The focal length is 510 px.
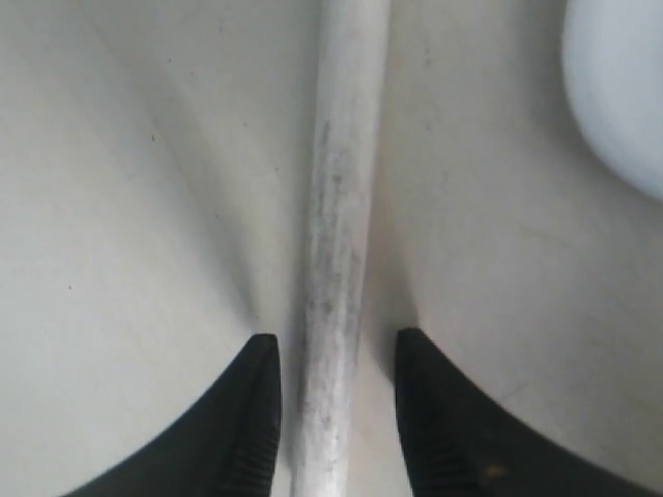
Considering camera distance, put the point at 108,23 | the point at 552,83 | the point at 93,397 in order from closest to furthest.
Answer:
the point at 552,83
the point at 108,23
the point at 93,397

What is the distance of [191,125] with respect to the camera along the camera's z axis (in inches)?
5.08

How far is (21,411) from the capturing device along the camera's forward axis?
0.535 ft

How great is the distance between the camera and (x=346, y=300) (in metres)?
0.119

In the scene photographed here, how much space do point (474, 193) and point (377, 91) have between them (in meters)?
0.031

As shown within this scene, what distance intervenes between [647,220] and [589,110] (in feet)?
0.084

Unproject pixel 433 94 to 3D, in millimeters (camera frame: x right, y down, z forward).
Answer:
(23, -29, 112)

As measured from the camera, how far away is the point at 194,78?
0.415ft

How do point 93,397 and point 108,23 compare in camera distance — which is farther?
point 93,397

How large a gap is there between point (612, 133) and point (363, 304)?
65 mm

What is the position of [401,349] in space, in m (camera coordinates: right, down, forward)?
(0.015, 0.026, 0.109)

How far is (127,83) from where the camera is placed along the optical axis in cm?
13.2

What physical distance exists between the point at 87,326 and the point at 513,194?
0.122 meters

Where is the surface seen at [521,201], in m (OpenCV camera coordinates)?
(0.041, -0.006, 0.111)

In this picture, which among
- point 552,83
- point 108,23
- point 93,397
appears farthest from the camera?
point 93,397

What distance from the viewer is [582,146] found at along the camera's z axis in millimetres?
106

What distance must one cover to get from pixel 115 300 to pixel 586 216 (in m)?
0.123

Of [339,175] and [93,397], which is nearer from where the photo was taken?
[339,175]

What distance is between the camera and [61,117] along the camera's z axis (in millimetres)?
139

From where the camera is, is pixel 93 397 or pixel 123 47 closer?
pixel 123 47

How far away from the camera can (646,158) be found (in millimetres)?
100

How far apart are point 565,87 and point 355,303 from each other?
0.064 m

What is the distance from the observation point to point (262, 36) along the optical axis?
0.120 meters
